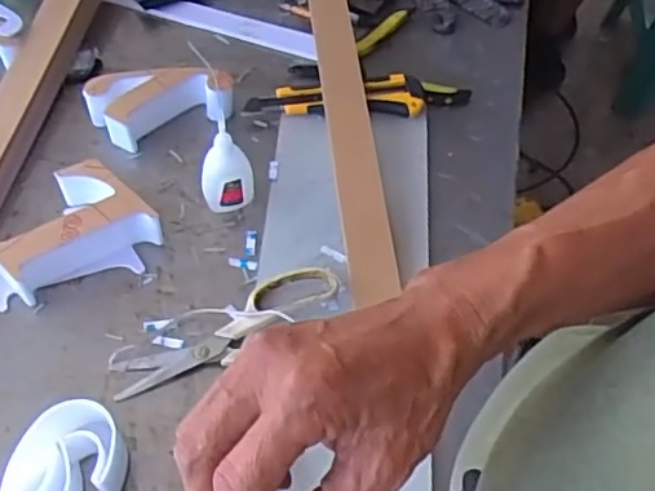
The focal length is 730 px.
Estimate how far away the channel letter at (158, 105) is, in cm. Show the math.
Opposite edges: (89, 116), (233, 100)
Real size ≈ 14.0 cm
Size in the image = √((233 − 89)² + (116 − 100)²) = 145 px
Depth = focal length × real size / size in the image = 730 × 14.0 / 145 = 70.5 cm
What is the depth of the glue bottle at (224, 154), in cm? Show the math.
Opposite edges: (214, 72), (214, 213)
Real size ≈ 11.8 cm
Size in the image = 213 − 72 = 141 px
Depth = focal length × real size / size in the image = 730 × 11.8 / 141 = 61.1 cm
